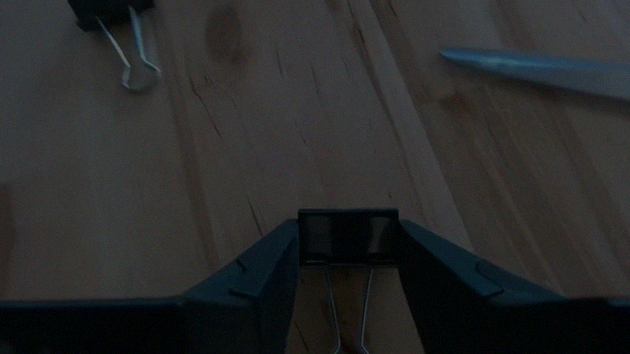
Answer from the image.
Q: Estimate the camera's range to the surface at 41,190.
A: about 0.125 m
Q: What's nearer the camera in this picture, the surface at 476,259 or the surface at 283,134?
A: the surface at 476,259
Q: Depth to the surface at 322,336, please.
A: about 0.106 m
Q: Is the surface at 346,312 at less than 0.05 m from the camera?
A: no
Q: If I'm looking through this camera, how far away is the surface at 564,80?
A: about 0.121 m
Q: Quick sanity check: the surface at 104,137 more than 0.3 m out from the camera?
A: no
